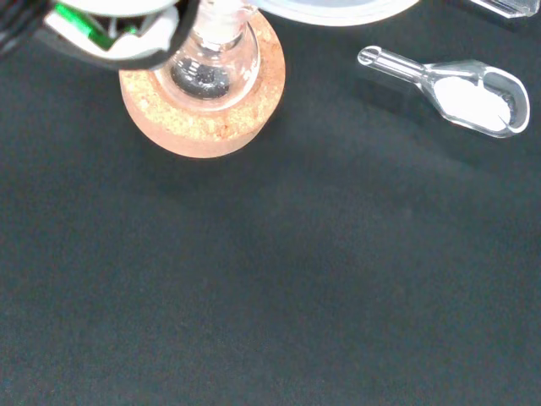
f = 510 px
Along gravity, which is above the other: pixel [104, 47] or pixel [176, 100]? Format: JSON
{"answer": "pixel [104, 47]"}
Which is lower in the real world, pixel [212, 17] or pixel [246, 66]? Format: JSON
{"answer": "pixel [246, 66]"}
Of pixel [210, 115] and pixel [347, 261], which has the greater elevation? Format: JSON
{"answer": "pixel [210, 115]"}
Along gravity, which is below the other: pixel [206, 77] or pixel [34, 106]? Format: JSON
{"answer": "pixel [34, 106]"}
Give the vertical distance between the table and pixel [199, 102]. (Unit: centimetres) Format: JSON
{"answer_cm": 2.9}
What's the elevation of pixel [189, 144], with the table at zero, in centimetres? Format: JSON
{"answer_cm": 1.9}
